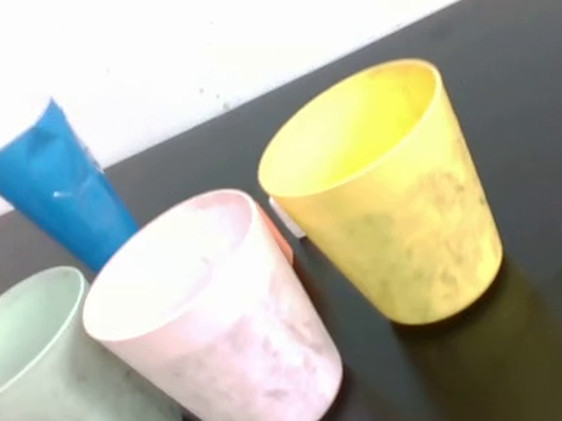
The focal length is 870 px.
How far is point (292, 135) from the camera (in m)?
0.347
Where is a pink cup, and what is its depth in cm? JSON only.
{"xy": [201, 303], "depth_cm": 27.7}
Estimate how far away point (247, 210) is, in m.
0.312
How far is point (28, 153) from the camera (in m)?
0.382
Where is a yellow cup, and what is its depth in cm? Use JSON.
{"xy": [370, 167], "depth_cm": 28.0}
